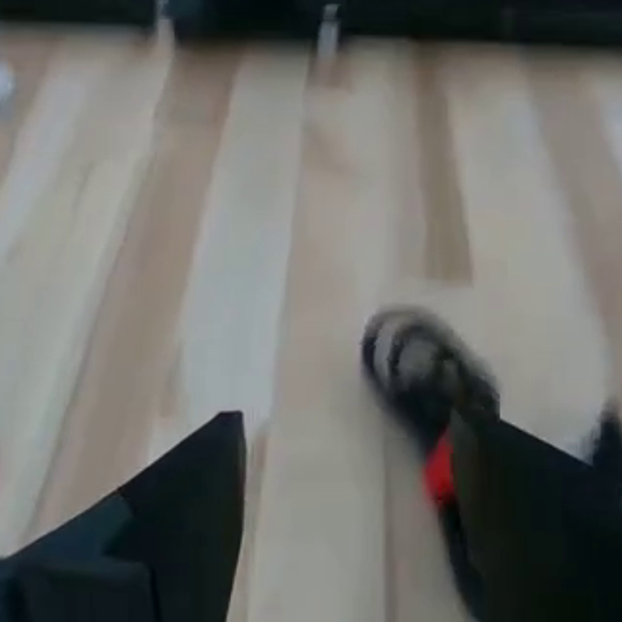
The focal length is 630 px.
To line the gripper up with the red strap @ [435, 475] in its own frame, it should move 4.0 cm right and 6.7 cm down.
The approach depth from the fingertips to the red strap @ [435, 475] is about 9.0 cm.
